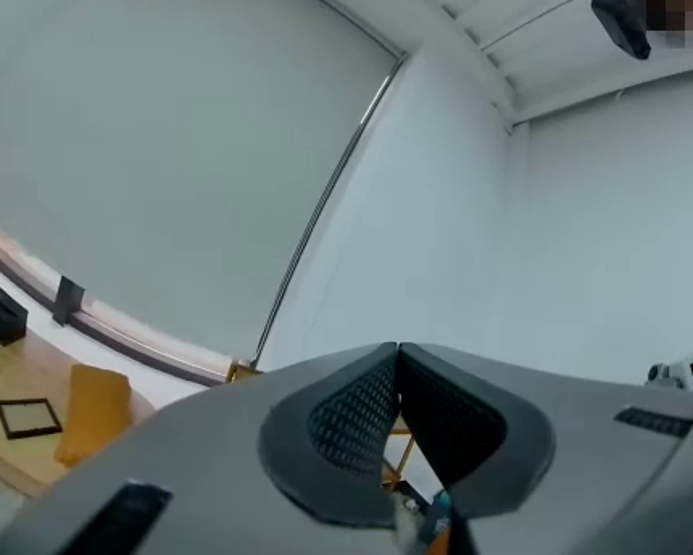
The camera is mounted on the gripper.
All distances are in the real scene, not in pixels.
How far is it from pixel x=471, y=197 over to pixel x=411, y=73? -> 797 mm
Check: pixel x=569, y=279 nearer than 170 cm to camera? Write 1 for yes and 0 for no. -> 1
